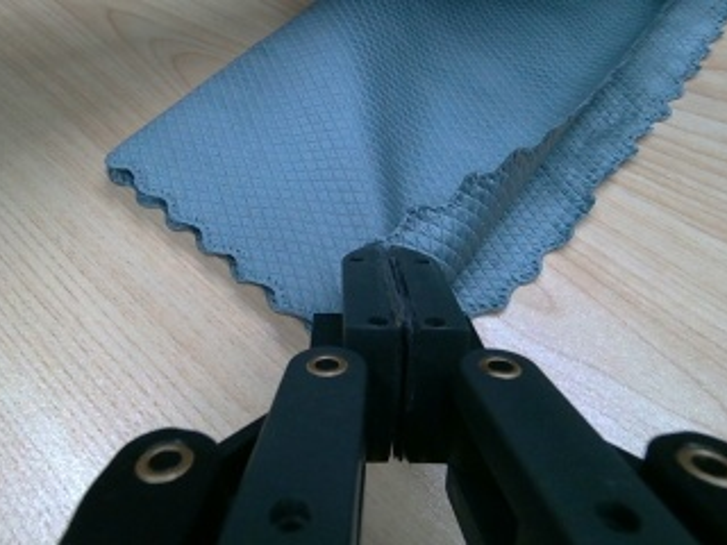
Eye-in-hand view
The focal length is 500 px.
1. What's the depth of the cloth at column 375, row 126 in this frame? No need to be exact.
14 centimetres, roughly.
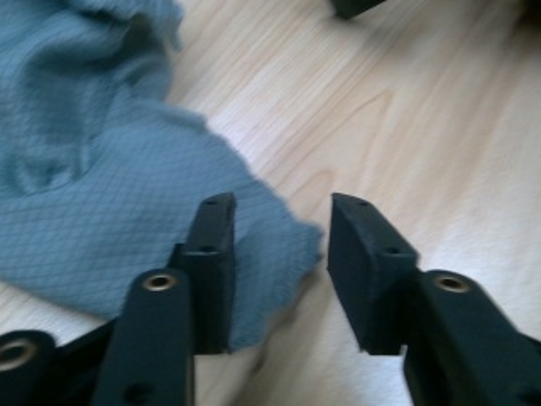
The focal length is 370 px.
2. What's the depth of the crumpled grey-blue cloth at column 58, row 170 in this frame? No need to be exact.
10 centimetres, roughly.
